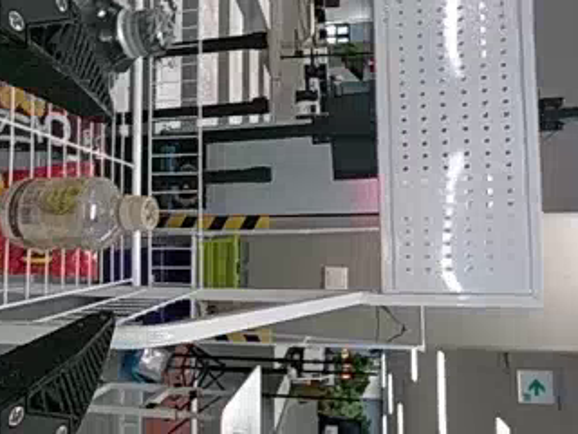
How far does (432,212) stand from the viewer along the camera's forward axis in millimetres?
504

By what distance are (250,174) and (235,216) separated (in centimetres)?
52.4

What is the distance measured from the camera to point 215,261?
1.92m

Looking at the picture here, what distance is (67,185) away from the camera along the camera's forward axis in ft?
1.04

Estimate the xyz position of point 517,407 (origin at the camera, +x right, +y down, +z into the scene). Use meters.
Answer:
(1.608, 1.346, 2.841)

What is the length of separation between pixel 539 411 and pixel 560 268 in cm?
133.3

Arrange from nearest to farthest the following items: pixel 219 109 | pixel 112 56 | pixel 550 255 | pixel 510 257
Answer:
1. pixel 112 56
2. pixel 510 257
3. pixel 219 109
4. pixel 550 255

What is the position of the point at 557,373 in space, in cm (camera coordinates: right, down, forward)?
(179.6, 105.0, 271.7)

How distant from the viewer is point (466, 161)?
50.2cm

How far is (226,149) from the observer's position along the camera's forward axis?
2213mm

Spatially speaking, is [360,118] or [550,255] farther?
[550,255]

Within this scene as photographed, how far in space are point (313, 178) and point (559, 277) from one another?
1.32 meters

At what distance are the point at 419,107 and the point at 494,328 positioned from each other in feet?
6.25

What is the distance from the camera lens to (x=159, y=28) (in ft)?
1.17

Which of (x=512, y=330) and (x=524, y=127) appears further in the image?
(x=512, y=330)

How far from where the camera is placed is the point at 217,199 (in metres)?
2.27

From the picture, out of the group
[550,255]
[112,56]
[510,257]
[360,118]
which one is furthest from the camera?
[550,255]

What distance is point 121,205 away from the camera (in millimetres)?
320

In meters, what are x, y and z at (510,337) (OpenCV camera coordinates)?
(1.114, 0.607, 2.033)

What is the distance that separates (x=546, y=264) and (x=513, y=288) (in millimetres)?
1839

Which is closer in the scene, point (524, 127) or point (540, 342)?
point (524, 127)

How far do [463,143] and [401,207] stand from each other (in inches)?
4.33

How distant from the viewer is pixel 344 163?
1530 mm
